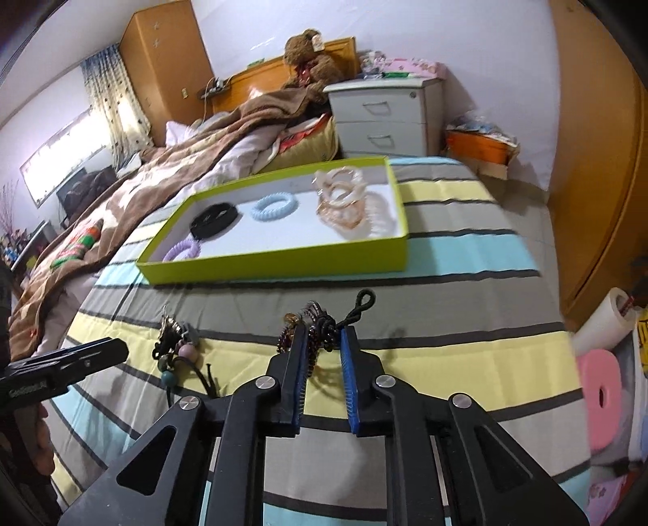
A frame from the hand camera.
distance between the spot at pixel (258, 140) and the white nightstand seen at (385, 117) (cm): 48
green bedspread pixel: Not visible.
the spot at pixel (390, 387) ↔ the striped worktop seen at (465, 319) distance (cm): 10
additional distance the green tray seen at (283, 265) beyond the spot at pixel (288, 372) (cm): 11
